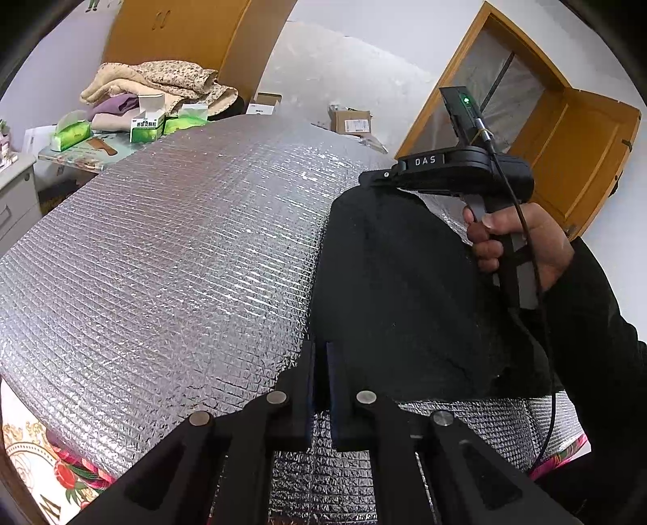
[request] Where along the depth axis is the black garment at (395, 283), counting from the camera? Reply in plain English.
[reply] The distance between the lens and the black garment at (395, 283) is 16.2 cm.
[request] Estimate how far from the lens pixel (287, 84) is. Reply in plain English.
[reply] From the viewpoint of this photo, pixel (287, 84) is 110.4 cm away.
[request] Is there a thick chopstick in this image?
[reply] No.
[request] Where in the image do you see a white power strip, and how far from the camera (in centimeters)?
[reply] No white power strip in view, so I can't say.
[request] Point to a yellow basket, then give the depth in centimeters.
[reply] I can't find the yellow basket in this picture.
